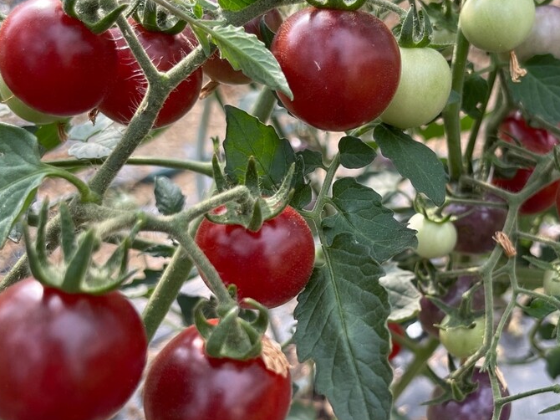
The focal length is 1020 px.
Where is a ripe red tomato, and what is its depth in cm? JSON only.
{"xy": [215, 402], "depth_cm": 21.9}
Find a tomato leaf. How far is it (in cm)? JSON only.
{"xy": [348, 345], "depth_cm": 24.3}
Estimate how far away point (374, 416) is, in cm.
23.6
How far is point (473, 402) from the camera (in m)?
0.337
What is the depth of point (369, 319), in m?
0.246
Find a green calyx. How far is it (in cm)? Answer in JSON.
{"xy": [76, 258], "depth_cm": 18.5}
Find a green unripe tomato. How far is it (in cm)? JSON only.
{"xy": [419, 89], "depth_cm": 26.1}
